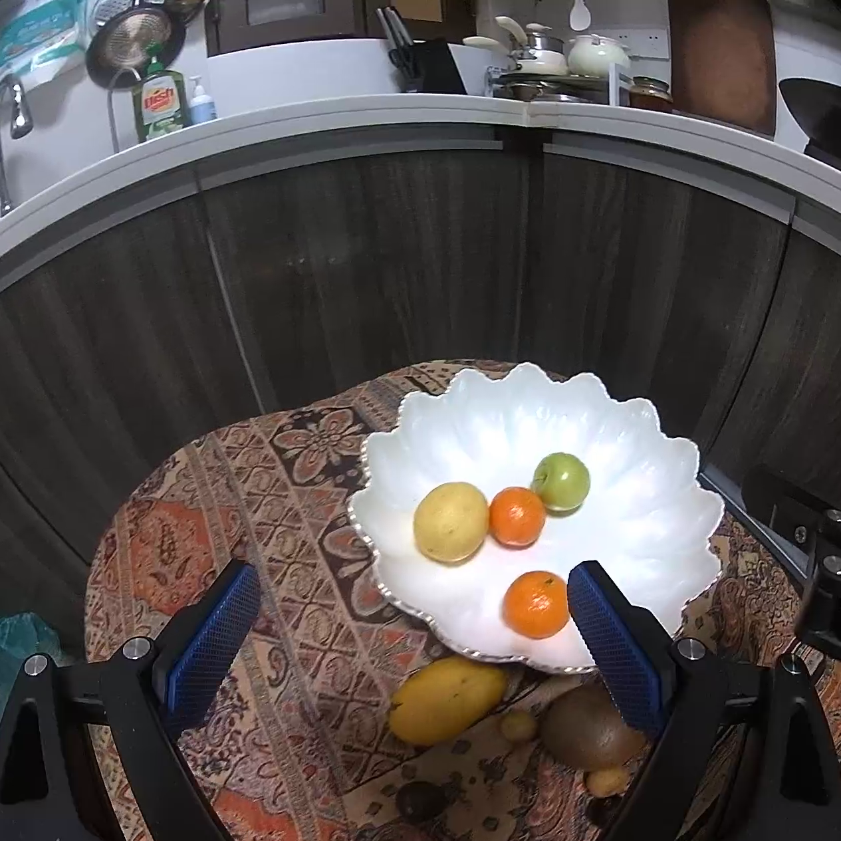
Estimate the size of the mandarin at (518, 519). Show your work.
True size ≈ 4.8 cm
Edge pixels: (518, 486), (518, 549)
Apparent size = 549 − 486 = 63 px
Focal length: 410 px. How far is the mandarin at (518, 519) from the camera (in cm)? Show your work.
Depth = focal length × true size ÷ apparent size = 410 × 4.8 ÷ 63 = 31.2 cm
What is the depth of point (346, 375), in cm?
56.9
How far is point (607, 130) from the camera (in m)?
0.32
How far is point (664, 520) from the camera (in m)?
0.29
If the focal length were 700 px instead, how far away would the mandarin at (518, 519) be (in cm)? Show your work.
Depth = focal length × true size ÷ apparent size = 700 × 4.8 ÷ 63 = 53.3 cm
